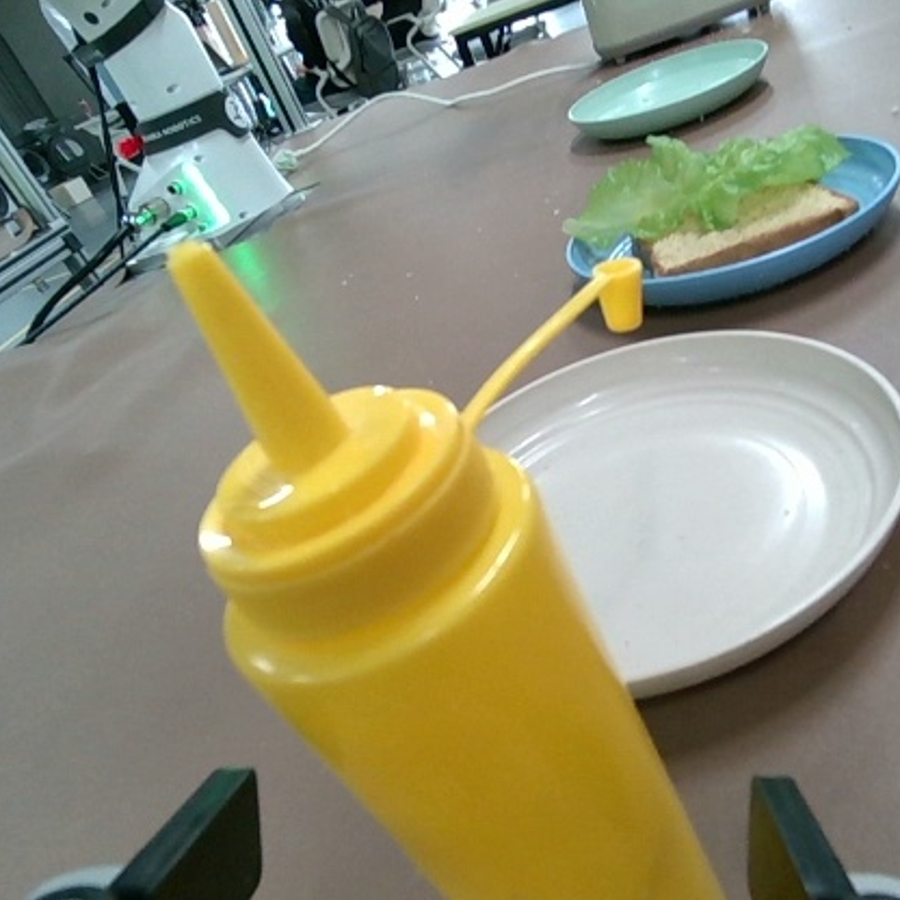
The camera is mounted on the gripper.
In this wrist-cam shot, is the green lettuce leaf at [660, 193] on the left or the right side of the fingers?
right
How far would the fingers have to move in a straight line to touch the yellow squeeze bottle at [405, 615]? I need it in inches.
3.1 in
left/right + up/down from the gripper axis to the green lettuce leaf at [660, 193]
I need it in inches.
right by 2.8 in, then up by 7.8 in
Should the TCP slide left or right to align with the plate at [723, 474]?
right
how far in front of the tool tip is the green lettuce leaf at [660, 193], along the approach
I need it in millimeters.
373 mm
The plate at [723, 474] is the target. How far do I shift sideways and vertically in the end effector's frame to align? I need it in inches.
right by 2.8 in, then up by 1.8 in
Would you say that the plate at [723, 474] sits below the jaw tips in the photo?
no
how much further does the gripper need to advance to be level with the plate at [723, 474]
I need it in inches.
6.5 in
